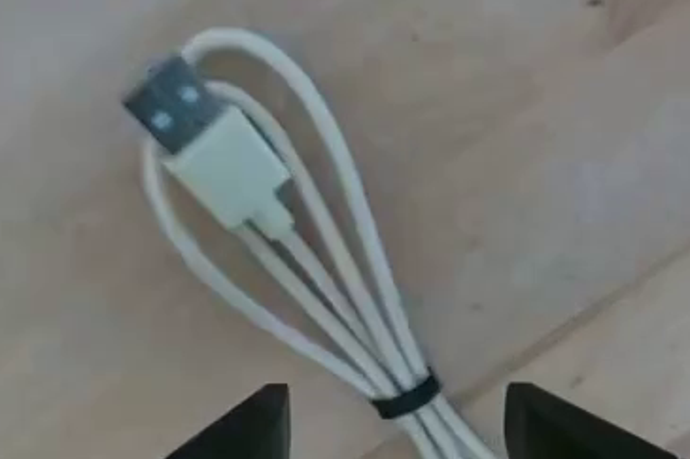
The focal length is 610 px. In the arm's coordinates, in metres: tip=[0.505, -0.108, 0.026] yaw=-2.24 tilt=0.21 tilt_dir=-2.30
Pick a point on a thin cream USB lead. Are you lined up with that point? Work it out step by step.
Thin cream USB lead: at (222, 146)
Going straight down, the gripper lands at: (367, 357)
Gap right in the picture ≈ -0.027 m
Gap up in the picture ≈ 0.044 m
Picture right, in the arm's axes = (cos(yaw), sin(yaw)) = (cos(-2.24), sin(-2.24)) = (-0.620, -0.784)
Picture up, in the arm's axes = (-sin(yaw), cos(yaw)) = (0.784, -0.620)
Move = gap right * picture right + gap up * picture up = -0.027 * (-0.620, -0.784) + 0.044 * (0.784, -0.620) = (0.051, -0.006) m
New position = tip + move = (0.505, -0.108) + (0.051, -0.006) = (0.556, -0.114) m
Length of the move = sqrt(0.051^2 + (-0.006)^2) = 0.051 m
Lined up (within 0.02 m)? 0.051 >= 0.02, so no
